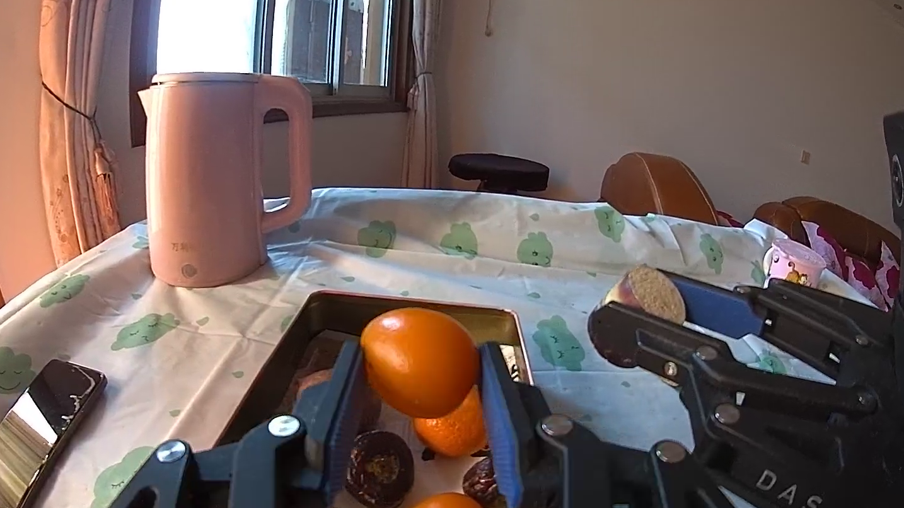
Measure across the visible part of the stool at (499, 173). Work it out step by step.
Physical span ≈ 57.4 cm
Edges: (448, 168), (548, 178)
Apparent span = √((548 - 448)² + (178 - 168)²) = 100 px
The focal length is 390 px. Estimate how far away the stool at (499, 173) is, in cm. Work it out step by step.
Depth = focal length × physical span / apparent span = 390 × 57.4 / 100 = 223.9 cm
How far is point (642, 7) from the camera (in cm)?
183.0
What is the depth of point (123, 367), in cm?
22.3
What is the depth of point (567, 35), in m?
2.102
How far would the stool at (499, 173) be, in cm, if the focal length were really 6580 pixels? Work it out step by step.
Depth = focal length × physical span / apparent span = 6580 × 57.4 / 100 = 3776.9 cm
